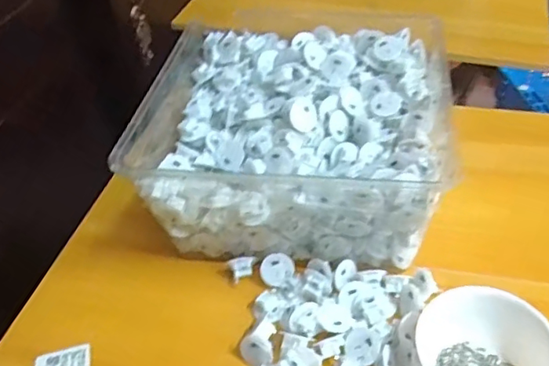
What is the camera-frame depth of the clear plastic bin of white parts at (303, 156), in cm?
59.0
